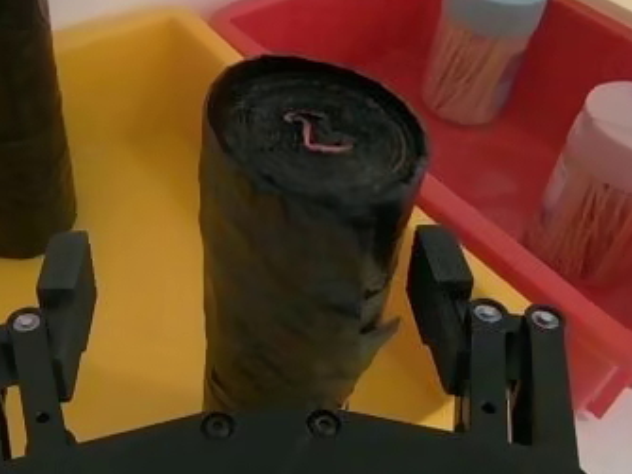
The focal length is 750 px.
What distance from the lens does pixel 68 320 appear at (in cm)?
15.3

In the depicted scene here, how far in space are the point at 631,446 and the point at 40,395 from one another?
0.845ft

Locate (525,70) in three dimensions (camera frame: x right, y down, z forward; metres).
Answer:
(0.114, -0.092, 0.419)

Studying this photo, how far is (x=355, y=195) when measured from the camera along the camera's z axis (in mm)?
145

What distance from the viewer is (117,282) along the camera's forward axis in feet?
1.057

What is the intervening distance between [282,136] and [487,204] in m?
0.250

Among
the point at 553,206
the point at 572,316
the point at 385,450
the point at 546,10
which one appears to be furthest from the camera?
the point at 546,10

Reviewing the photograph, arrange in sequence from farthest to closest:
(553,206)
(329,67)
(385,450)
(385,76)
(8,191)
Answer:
(385,76) > (553,206) > (8,191) > (329,67) > (385,450)

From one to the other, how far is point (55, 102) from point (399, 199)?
0.191 m

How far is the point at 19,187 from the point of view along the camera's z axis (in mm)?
295

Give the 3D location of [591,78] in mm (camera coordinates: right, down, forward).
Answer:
(141, -82, 394)

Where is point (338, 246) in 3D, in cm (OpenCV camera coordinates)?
(0.4, 0.2, 14.9)

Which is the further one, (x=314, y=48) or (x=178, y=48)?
(x=314, y=48)

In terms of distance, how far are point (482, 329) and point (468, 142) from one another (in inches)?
10.89

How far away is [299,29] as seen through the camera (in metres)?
0.396

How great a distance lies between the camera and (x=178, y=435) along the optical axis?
0.119m

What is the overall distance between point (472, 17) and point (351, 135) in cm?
24.4

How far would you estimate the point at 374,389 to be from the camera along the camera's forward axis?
30.9cm

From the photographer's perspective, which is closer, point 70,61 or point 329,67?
point 329,67

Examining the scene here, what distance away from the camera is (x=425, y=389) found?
1.034 feet

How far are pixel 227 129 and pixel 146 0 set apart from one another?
221mm

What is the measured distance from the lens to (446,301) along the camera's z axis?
16.2cm

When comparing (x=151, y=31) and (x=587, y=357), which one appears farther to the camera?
(x=151, y=31)
